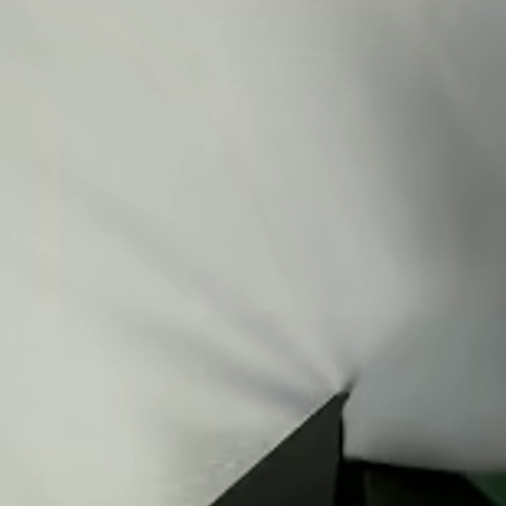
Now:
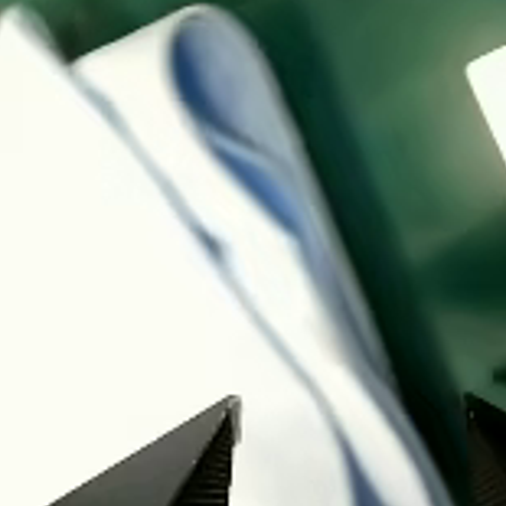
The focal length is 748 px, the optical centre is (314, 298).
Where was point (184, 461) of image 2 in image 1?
on the gripper
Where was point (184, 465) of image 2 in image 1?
on the gripper
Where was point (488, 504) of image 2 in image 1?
on the gripper
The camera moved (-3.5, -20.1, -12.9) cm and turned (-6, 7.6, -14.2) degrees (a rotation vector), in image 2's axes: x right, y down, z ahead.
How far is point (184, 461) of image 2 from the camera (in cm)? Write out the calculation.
Same point in image 1: it moves with the camera, so can't triangulate
Depth ≈ 15.6 cm
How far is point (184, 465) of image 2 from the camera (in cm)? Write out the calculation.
Same point in image 1: it moves with the camera, so can't triangulate
Depth ≈ 15.5 cm
